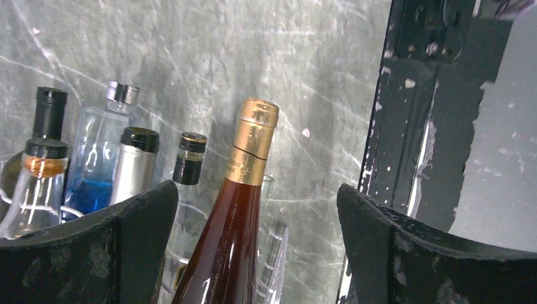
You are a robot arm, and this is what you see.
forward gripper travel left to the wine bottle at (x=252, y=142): 5 centimetres.
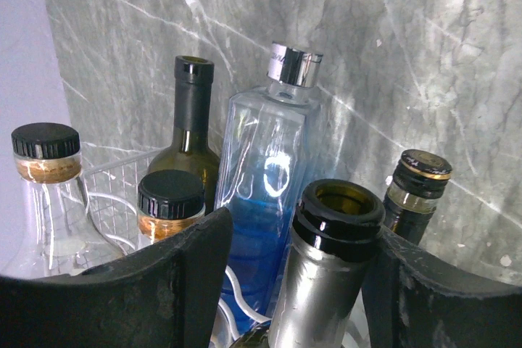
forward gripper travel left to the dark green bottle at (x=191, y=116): 12 centimetres.
